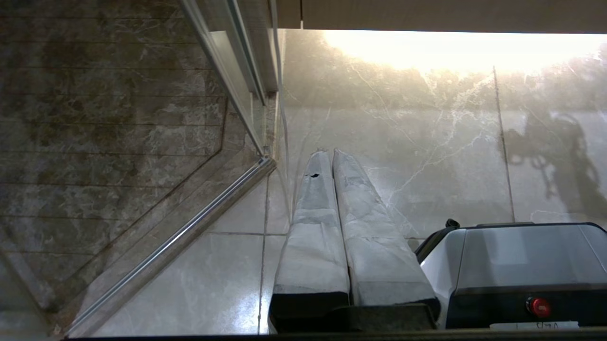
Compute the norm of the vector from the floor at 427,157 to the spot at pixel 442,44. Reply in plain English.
It's about 33.5 cm.
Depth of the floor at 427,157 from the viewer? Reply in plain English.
Approximately 76.0 cm.
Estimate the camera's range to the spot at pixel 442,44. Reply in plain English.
About 83.4 cm from the camera.
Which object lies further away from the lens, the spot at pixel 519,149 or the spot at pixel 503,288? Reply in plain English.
The spot at pixel 519,149 is further away.
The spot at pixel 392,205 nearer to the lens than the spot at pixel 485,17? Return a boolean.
false
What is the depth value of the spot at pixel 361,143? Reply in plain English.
Its depth is about 77.4 cm.
